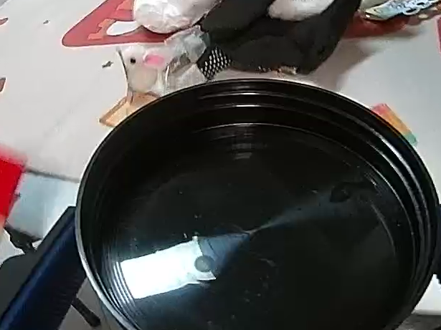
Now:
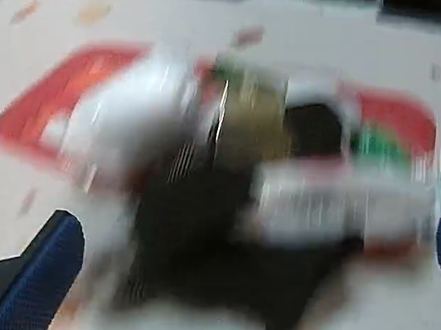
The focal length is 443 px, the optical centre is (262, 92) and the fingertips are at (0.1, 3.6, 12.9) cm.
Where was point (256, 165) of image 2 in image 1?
out of view
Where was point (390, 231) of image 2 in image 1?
[384, 14]
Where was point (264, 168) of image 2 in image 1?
out of view
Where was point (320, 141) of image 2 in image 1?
out of view
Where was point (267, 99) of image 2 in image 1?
out of view
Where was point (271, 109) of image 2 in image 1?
out of view
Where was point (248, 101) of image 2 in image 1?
out of view
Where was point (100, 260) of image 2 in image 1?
[178, 61]
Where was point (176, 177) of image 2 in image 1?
out of view
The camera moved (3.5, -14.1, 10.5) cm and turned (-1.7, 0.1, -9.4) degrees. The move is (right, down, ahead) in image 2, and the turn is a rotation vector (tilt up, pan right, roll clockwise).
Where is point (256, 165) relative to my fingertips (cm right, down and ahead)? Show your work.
In image 1: out of view, so can't triangulate
Depth by eye ≈ 23.0 cm
Right of the camera = (x − centre x) × depth / focal length = (256 − 262) × 23.0 / 443 = -0.3 cm
Down from the camera = (y − centre y) × depth / focal length = (165 − 92) × 23.0 / 443 = 3.8 cm
From the fingertips = (right, down, depth) − fingertips = (-0.3, 3.8, 23.0) − (0.1, 3.6, 12.9) = (-0.4, 0.2, 10.1) cm
Would closing now pinch that exact spot? no
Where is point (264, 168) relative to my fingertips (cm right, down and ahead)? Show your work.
In image 1: out of view, so can't triangulate
Depth by eye ≈ 22.9 cm
Right of the camera = (x − centre x) × depth / focal length = (264 − 262) × 22.9 / 443 = 0.1 cm
Down from the camera = (y − centre y) × depth / focal length = (168 − 92) × 22.9 / 443 = 3.9 cm
From the fingertips = (right, down, depth) − fingertips = (0.1, 3.9, 22.9) − (0.1, 3.6, 12.9) = (0.0, 0.3, 10.0) cm
Would closing now pinch that exact spot? no
